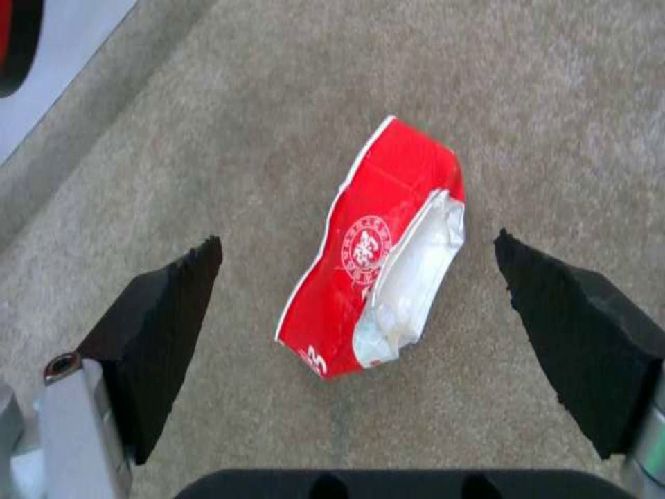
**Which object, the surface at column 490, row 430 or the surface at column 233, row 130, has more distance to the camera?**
The surface at column 233, row 130 sits farther back.

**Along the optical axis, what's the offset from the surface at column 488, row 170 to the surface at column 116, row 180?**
Looks like 15.1 cm.

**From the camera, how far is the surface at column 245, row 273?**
I'd say 31.8 cm.

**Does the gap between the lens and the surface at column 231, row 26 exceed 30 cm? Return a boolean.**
True

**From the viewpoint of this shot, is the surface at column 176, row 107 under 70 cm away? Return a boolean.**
True

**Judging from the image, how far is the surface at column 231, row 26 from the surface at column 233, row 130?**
Roughly 11.1 cm in a straight line.

